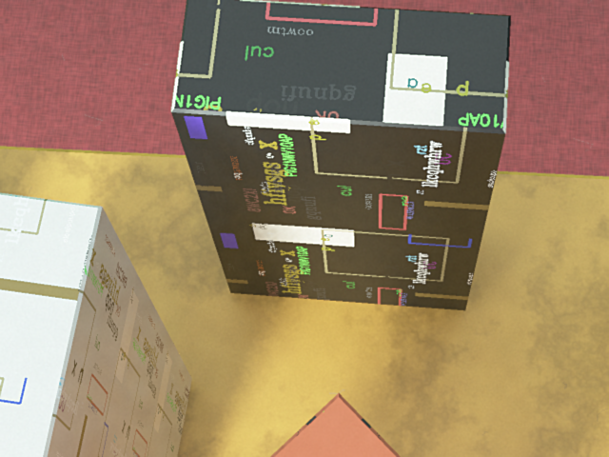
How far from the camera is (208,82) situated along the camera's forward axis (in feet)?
1.209

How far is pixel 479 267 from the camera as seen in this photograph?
0.521 meters

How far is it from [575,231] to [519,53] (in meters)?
1.015

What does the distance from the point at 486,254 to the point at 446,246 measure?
7.8 cm

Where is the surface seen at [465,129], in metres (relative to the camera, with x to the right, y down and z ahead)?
(0.042, -0.026, 0.361)

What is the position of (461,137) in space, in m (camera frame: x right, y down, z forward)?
(0.042, -0.024, 0.365)

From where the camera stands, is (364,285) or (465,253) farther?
(364,285)

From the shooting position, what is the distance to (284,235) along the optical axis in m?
0.453

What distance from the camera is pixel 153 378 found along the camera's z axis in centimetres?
43.7

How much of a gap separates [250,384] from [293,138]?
0.518 ft

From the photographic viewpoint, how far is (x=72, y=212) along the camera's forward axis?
0.340m

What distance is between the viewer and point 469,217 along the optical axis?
421mm

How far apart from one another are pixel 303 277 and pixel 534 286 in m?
0.090

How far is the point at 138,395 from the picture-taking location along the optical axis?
1.366ft

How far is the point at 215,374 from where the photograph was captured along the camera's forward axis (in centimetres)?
51.2

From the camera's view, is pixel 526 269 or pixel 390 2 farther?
pixel 390 2

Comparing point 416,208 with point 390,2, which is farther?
point 390,2
